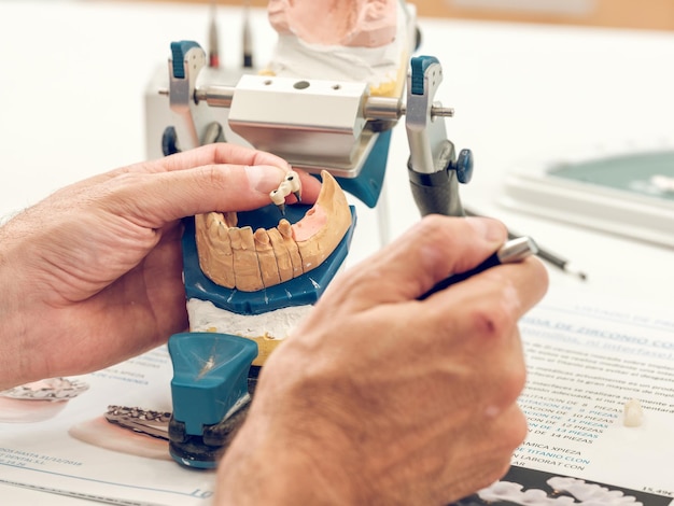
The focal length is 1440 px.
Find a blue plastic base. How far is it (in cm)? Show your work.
Location: (269, 295)
Edge pixels: (185, 278), (347, 254)
Size in pixels = sqrt((347 - 185)^2 + (278 - 254)^2) = 164 px
Real size: about 6.4 cm
Depth = focal length * real size / size in pixels = 1440 * 6.4 / 164 = 56.2 cm
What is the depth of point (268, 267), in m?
0.560
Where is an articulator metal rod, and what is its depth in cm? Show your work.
Location: (368, 107)
Edge pixels: (194, 94), (452, 113)
Size in pixels = sqrt((452 - 194)^2 + (113 - 94)^2) = 259 px
Real size: about 11.1 cm
Depth = focal length * real size / size in pixels = 1440 * 11.1 / 259 = 61.7 cm
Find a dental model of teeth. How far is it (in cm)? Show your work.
Location: (272, 243)
Edge pixels: (200, 267), (350, 212)
Size in pixels = sqrt((350 - 200)^2 + (267 - 212)^2) = 160 px
Real size: about 6.2 cm
Depth = focal length * real size / size in pixels = 1440 * 6.2 / 160 = 55.8 cm
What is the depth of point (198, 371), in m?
0.539
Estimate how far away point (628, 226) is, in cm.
77.9
